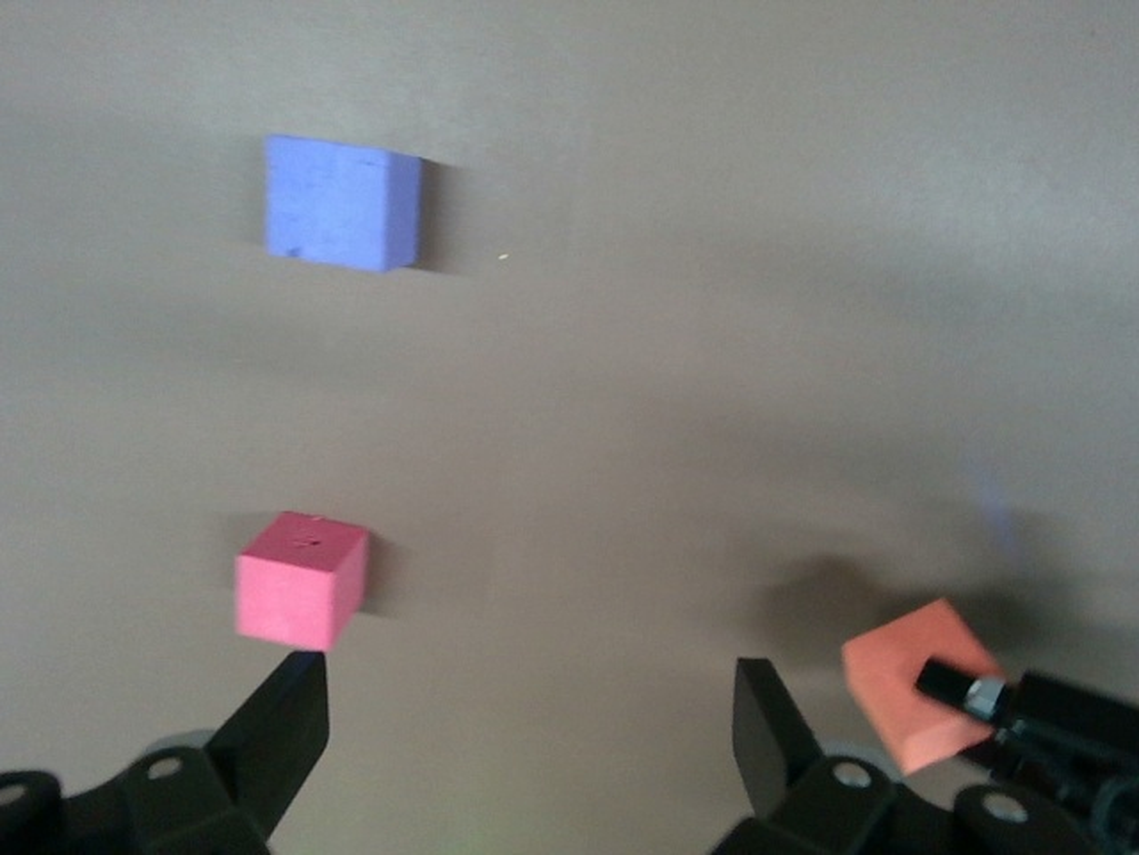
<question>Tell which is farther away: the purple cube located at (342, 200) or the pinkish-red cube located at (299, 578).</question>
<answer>pinkish-red cube</answer>
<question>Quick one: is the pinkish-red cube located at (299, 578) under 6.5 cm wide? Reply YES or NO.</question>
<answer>NO</answer>
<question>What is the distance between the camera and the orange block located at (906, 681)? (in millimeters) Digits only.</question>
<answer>379</answer>
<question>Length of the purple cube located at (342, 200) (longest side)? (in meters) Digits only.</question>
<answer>0.083</answer>
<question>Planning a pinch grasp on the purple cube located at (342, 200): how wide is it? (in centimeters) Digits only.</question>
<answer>5.8</answer>
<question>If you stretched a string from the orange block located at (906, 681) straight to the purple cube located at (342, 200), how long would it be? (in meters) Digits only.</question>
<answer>0.394</answer>
